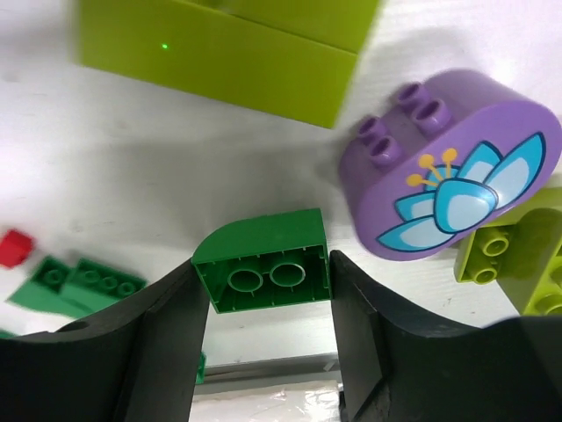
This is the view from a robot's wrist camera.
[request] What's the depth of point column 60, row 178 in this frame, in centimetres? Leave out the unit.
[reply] 13.1
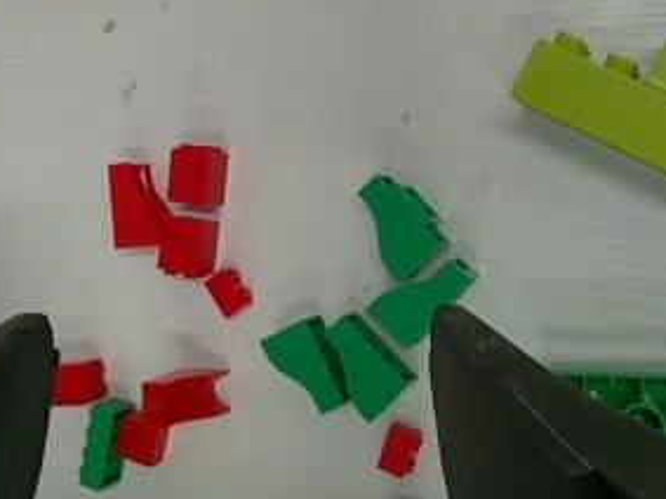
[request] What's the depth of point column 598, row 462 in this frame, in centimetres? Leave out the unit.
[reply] 8.6
